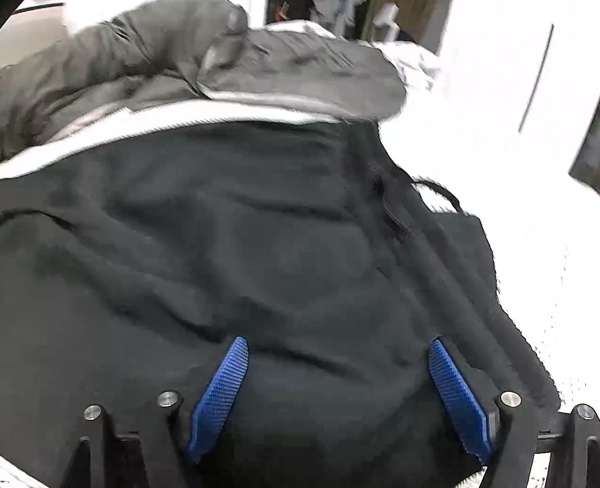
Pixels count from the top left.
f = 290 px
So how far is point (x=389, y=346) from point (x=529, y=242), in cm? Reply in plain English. The vector from point (x=389, y=346) to point (x=529, y=242) has a length of 22.9 centimetres.
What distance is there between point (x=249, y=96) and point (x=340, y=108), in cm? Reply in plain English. Measured point to point, point (x=249, y=96) and point (x=340, y=108) are 20.8 centimetres apart.
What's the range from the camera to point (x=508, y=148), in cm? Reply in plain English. The depth of point (x=508, y=148) is 47.2 centimetres.
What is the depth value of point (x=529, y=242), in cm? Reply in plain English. The distance from the camera to point (x=529, y=242) is 22.7 centimetres.
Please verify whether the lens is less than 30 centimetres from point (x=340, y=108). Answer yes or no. No.
